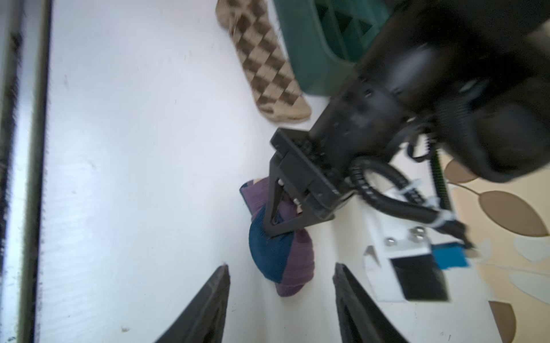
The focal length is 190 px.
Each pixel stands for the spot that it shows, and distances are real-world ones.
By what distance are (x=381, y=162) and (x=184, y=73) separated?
0.773 ft

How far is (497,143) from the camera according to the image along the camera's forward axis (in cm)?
11.7

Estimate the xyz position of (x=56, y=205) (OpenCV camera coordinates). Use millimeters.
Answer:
(-182, 29, 156)

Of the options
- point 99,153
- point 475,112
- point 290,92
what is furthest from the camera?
point 290,92

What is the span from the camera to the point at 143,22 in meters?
0.23

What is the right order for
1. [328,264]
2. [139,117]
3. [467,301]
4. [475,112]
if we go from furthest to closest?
1. [467,301]
2. [328,264]
3. [139,117]
4. [475,112]

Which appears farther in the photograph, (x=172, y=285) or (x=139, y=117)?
(x=139, y=117)

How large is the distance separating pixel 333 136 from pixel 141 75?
0.22 metres

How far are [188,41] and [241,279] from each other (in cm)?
27.7

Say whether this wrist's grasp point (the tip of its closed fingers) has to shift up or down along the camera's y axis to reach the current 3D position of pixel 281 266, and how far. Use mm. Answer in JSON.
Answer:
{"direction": "down", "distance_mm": 36}

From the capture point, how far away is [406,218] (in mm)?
122

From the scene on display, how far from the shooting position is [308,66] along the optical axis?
0.922 feet

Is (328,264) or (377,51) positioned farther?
(328,264)

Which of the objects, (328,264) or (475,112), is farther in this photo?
(328,264)

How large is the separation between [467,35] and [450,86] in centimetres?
2.5

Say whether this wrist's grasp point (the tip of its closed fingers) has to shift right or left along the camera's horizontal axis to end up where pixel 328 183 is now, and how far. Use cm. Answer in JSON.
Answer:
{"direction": "right", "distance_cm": 3.1}

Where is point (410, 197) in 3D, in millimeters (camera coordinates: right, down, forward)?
(88, 19, 132)

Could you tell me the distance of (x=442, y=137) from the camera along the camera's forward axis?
0.13m

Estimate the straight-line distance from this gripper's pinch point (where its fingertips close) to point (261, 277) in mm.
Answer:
141

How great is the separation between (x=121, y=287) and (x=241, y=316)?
111 mm

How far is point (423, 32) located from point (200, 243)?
234mm

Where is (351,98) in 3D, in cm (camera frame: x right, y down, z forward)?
(4.8, -4.4, 13.3)

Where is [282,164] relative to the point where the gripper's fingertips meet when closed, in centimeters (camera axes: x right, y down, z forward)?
(0.2, -5.2, 5.1)

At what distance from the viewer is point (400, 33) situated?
114 millimetres

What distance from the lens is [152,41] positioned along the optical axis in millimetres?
225

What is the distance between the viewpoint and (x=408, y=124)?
0.13 meters

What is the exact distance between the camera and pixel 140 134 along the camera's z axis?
19.6 cm
